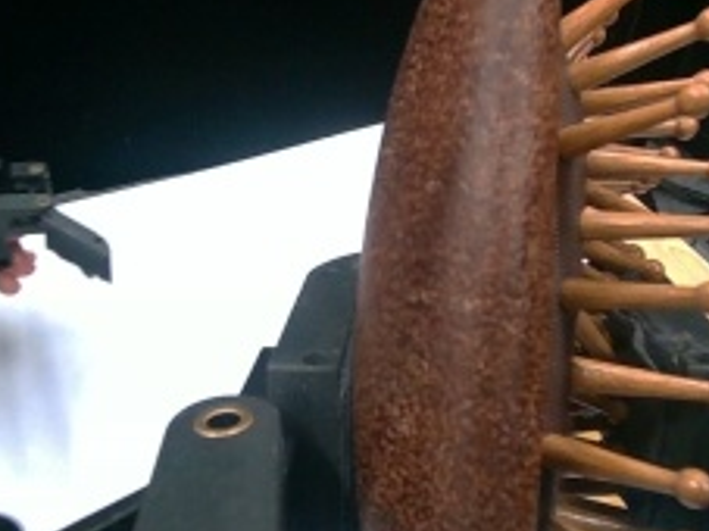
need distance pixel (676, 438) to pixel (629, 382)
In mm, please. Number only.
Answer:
11
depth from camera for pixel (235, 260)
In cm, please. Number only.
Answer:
50.2
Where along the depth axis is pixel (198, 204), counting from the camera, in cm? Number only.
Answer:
54.4
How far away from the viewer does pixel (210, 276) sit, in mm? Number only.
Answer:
491
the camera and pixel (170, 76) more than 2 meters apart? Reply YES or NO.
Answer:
NO
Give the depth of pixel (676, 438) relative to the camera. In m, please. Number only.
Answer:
0.079
